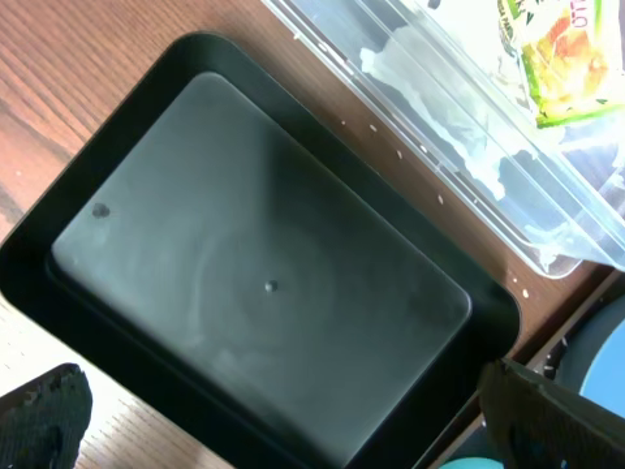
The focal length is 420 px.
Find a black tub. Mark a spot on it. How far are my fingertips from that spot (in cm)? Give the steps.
Where the fingertips would meet: pixel (277, 385), depth ~ 9.5 cm
Black tub: pixel (254, 275), depth ~ 27.8 cm
Ahead = object depth - fingertip depth = 27.8 - 9.5 = 18.3 cm
Right of the fingertips ~ -1.7 cm
Down from the fingertips ~ -0.8 cm
Distance = sqrt(ahead**2 + right**2 + down**2) = sqrt(18.3**2 + (-1.7)**2 + (-0.8)**2) = 18.4 cm
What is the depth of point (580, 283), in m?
0.306
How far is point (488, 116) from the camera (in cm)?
20.0
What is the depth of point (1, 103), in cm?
25.5
